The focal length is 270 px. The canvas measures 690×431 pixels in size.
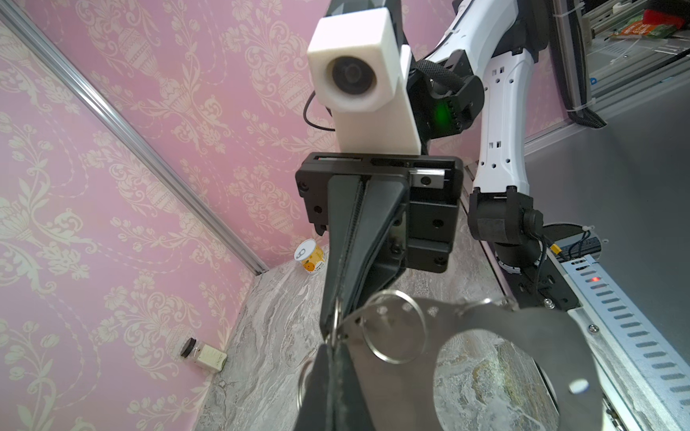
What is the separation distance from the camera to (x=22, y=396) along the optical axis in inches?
17.08

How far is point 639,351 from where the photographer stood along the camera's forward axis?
32.9 cm

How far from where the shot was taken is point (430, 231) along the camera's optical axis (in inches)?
6.63

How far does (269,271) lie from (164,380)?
381 mm

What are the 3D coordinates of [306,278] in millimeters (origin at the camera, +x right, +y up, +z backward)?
(-113, -169, -772)

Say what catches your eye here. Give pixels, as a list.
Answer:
- keyring [533, 341]

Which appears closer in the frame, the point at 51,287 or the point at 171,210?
the point at 51,287

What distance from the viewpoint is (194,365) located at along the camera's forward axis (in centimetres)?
69.4

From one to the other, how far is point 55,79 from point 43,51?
5.9cm

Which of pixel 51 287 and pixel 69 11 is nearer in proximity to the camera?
pixel 51 287

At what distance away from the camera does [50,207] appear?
536mm

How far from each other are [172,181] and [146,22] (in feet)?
1.269

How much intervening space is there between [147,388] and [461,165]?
77.3cm

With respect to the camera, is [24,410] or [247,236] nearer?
[24,410]

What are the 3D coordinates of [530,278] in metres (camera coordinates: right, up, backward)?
(0.288, -0.091, -0.431)

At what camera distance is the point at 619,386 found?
31.9cm

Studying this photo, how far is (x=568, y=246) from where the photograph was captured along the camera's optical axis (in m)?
0.444

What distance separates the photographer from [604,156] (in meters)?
0.521
